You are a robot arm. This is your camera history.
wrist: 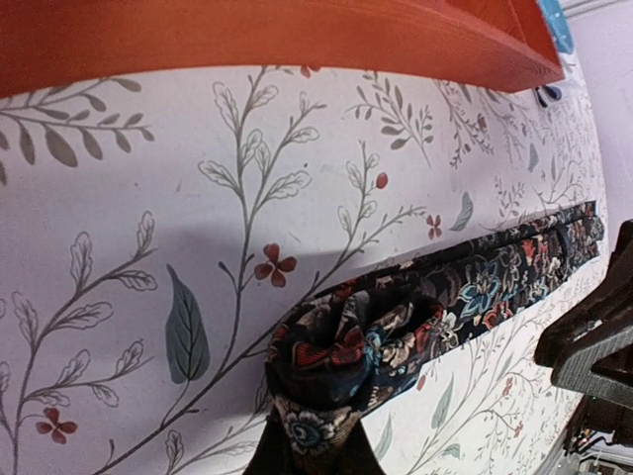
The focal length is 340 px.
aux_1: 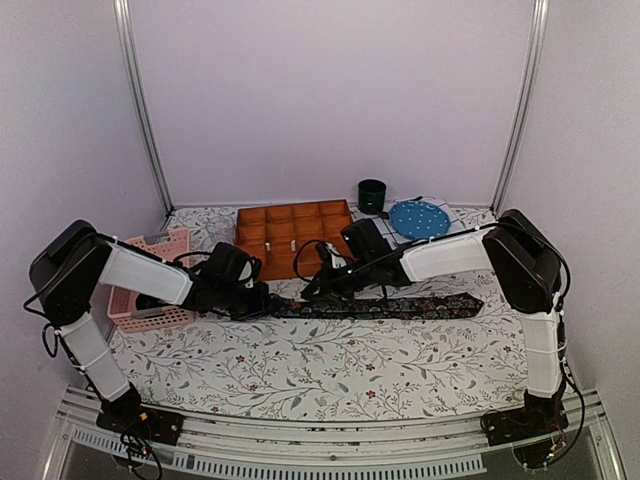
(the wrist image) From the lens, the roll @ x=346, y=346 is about 7.3 centimeters away.
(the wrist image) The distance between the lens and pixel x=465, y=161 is 17.1 centimeters.
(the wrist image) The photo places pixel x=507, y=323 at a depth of 19.8 centimeters.
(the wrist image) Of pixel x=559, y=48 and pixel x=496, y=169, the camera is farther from pixel x=559, y=48.
